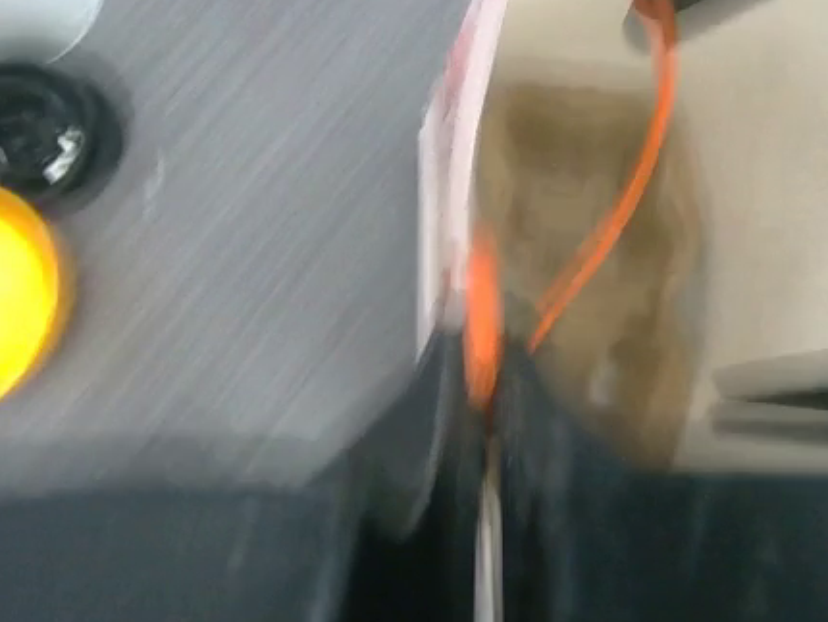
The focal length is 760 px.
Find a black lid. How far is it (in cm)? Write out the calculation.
Location: (35, 128)
Edges: (4, 185), (60, 73)
Apparent size = sqrt((60 - 4)^2 + (185 - 73)^2) = 125 px
Physical size ≈ 7.0 cm
Depth = focal length * physical size / apparent size = 760 * 7.0 / 125 = 42.6 cm
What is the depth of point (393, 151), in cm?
45.3
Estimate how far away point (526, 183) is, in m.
0.420
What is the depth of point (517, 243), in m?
0.417
